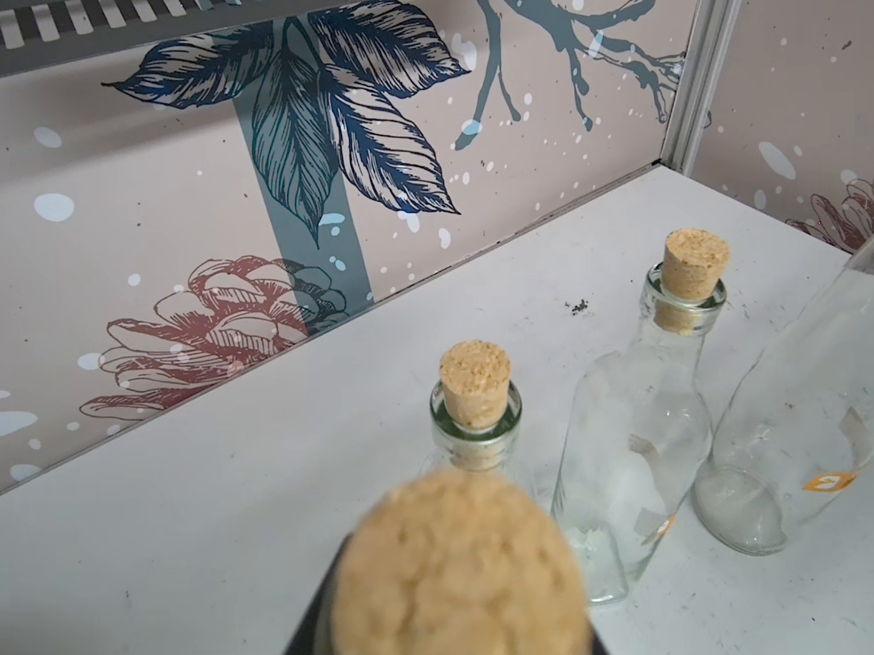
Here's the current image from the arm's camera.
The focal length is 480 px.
**Question:** Measure the width of the cork at (475, 366) from the image.
**Answer:** 0.019m

**Question:** checking depth order, the cork at (475, 366) or the tall corked bottle at (637, 446) nearer the camera?
A. the tall corked bottle
B. the cork
**Answer:** B

